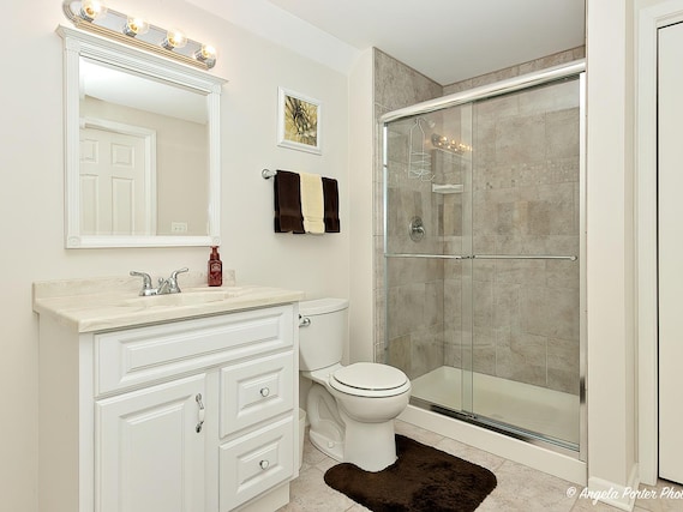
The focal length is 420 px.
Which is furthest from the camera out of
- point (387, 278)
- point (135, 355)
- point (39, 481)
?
point (387, 278)

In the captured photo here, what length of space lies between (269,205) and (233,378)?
41.0 inches

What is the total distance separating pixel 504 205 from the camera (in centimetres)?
267

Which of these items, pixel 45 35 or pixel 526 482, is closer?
pixel 45 35

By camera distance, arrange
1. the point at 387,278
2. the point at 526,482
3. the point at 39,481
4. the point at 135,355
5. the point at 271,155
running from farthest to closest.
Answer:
1. the point at 387,278
2. the point at 271,155
3. the point at 526,482
4. the point at 39,481
5. the point at 135,355

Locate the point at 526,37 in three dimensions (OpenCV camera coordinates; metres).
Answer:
(1.12, -1.32, 2.47)

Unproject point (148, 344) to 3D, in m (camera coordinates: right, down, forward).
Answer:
(-0.60, 0.28, 1.32)

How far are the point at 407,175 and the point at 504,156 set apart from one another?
61cm

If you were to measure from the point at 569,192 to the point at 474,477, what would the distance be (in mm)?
1502

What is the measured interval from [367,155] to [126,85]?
137 centimetres

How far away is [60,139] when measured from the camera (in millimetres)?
1619

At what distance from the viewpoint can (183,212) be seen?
6.39ft

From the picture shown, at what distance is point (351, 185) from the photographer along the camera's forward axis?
2732 millimetres

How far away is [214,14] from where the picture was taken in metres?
2.04

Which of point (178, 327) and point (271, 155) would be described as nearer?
point (178, 327)

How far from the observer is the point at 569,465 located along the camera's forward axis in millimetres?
1878

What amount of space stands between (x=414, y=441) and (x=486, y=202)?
5.09 feet

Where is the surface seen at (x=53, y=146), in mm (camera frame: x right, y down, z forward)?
(-1079, -410, 1603)

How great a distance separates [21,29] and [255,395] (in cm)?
157

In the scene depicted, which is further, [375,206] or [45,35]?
[375,206]

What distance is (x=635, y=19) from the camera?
6.02 ft

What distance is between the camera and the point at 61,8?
5.27 feet

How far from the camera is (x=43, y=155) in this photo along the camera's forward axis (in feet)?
5.19
